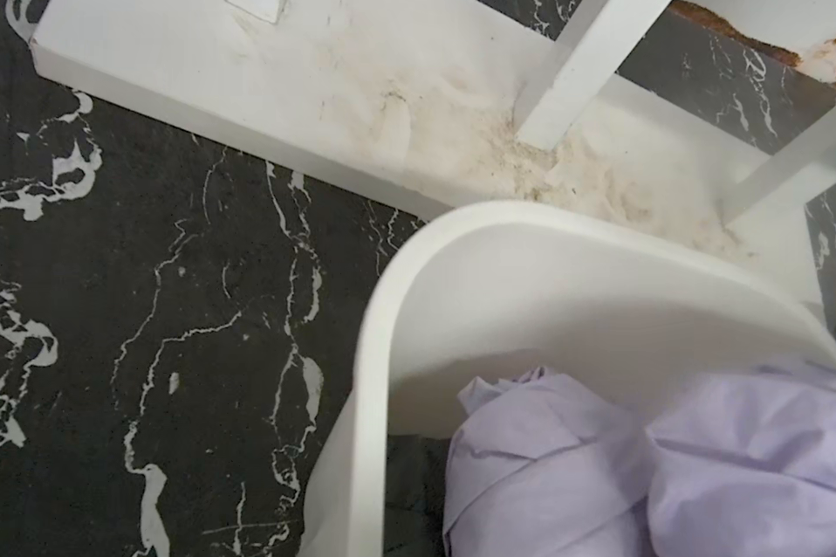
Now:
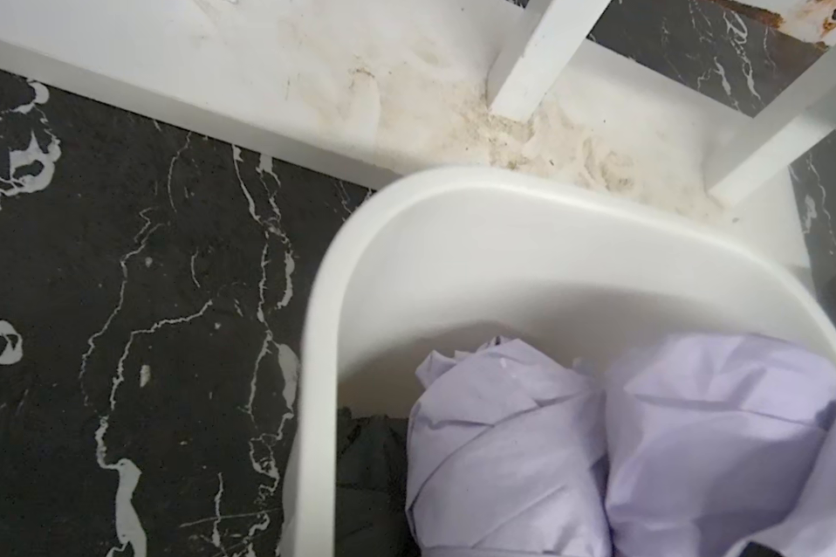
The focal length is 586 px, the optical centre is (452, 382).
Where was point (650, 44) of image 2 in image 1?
[671, 78]
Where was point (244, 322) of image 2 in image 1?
[271, 335]
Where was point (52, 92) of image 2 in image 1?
[96, 103]
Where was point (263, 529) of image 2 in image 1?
[282, 540]
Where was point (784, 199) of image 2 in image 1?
[798, 236]
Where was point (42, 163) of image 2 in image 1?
[83, 171]
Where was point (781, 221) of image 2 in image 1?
[795, 257]
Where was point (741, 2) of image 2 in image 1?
[760, 40]
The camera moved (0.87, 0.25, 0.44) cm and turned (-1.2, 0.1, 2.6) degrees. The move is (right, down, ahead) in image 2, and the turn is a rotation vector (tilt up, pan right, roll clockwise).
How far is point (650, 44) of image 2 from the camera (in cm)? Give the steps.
Same point in image 1: (671, 78)
Lens distortion: small, but non-square pixels can throw off triangulation
Estimated depth ≈ 43.3 cm
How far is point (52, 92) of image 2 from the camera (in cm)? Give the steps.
Same point in image 1: (96, 103)
Lens distortion: small, but non-square pixels can throw off triangulation
Estimated depth ≈ 24.2 cm
